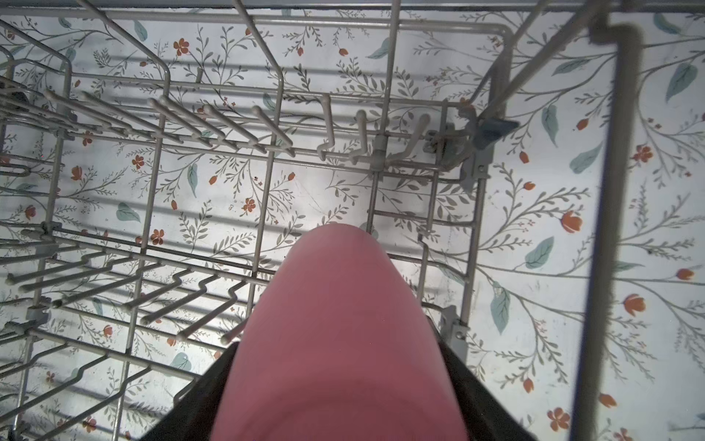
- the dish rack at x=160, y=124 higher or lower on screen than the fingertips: higher
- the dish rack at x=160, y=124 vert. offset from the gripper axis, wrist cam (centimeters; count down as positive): -4.9
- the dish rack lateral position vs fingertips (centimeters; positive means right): -18.7
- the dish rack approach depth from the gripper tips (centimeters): 21.5
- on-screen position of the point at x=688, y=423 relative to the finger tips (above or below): below
